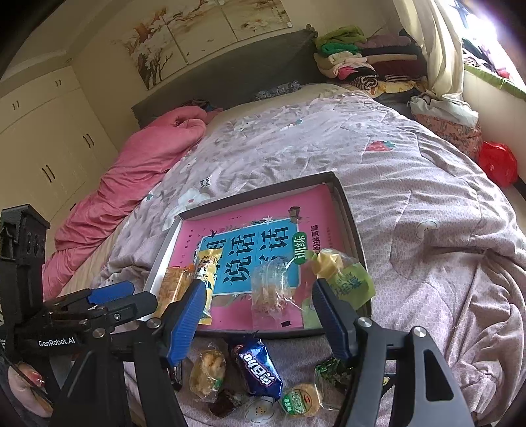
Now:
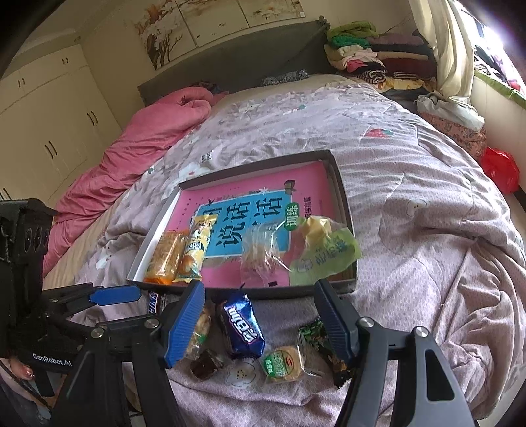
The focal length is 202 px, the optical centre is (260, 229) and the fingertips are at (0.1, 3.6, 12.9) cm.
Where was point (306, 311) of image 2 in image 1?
[321, 349]
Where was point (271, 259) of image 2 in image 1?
[283, 301]
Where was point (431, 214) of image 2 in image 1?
[441, 234]
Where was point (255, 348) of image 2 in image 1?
[274, 391]
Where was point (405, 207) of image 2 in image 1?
[415, 230]
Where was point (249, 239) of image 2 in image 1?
[258, 280]
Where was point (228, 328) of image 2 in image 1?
[245, 373]
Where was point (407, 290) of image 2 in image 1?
[420, 318]
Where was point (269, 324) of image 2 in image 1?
[284, 361]
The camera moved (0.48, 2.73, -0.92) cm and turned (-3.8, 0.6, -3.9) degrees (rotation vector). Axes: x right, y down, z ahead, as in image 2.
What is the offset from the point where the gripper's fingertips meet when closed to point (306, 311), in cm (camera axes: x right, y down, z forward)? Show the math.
In image 1: (321, 349)
Lens distortion: too large to triangulate
Depth by eye ≈ 17.2 cm
Right of the camera ≈ 4.2 cm
Down from the camera ≈ 7.5 cm
From the fingertips = (right, down, depth) − fingertips = (4.2, 7.5, 17.2) − (0.1, 3.6, 12.9) = (4.1, 3.9, 4.3) cm
Would the fingertips close on that exact spot? no
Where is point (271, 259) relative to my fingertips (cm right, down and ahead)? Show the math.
In image 1: (283, 301)
Lens distortion: too large to triangulate
Depth by eye ≈ 19.3 cm
Right of the camera = (x − centre x) × depth / focal length = (271 − 260) × 19.3 / 202 = 1.1 cm
Down from the camera = (y − centre y) × depth / focal length = (259 − 229) × 19.3 / 202 = 2.9 cm
From the fingertips = (right, down, depth) − fingertips = (1.1, 2.9, 19.3) − (0.1, 3.6, 12.9) = (1.0, -0.7, 6.4) cm
Would the fingertips close on that exact spot? no
